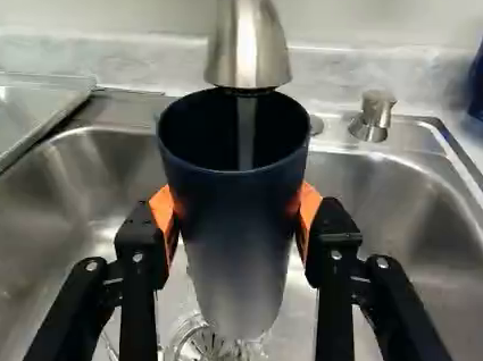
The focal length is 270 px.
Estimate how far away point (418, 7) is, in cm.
38.1
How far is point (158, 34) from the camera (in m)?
0.45
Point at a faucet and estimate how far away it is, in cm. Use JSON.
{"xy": [372, 123], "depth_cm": 37.0}
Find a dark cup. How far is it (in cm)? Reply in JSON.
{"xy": [238, 213], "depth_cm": 12.5}
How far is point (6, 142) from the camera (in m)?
0.37
